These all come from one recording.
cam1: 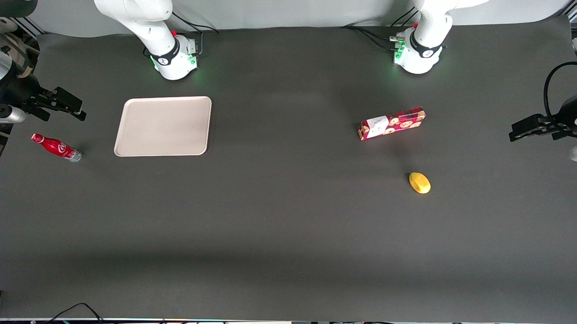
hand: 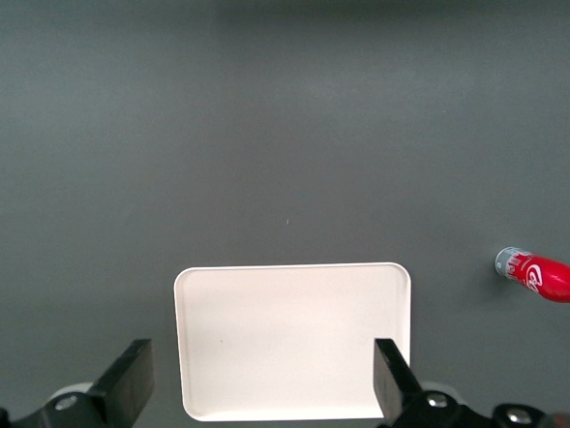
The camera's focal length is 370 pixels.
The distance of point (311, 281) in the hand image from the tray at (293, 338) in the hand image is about 3.9 in.
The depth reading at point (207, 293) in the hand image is 23.6 in.
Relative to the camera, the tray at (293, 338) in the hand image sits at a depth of 23.8 in.
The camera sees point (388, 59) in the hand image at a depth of 22.1 in.
